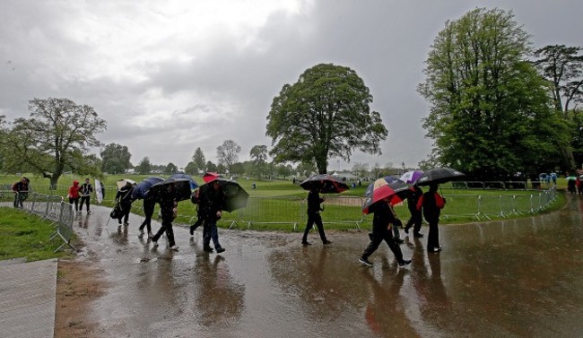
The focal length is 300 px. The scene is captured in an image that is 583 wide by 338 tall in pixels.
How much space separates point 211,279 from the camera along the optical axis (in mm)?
5984

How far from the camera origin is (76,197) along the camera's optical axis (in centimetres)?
1494

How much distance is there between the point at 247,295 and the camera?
17.1ft

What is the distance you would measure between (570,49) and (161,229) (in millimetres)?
47736

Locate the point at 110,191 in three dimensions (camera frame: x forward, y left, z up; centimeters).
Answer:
(2352, 1404, -174)

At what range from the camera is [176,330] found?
3977mm

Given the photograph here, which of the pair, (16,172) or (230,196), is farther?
(16,172)

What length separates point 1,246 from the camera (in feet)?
27.3

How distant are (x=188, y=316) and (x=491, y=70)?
3324 centimetres

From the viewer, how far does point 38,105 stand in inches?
1229

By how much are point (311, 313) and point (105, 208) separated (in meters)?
17.6

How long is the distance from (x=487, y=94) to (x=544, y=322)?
28.0 m

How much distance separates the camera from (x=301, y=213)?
11.9 metres

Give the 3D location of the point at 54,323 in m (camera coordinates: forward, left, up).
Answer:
(4.10, 3.21, -2.09)

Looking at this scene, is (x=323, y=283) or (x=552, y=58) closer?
(x=323, y=283)

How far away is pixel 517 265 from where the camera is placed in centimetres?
675

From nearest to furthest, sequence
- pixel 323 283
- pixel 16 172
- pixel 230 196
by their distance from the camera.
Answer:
pixel 323 283 → pixel 230 196 → pixel 16 172

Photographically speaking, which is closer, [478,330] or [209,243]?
[478,330]

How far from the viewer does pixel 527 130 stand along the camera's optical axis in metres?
26.0

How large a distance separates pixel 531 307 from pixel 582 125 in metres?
50.5

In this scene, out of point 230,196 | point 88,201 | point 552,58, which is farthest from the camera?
point 552,58

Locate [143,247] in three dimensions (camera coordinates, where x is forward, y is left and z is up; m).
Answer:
(8.55, 4.19, -2.23)

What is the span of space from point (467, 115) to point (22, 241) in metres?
31.5
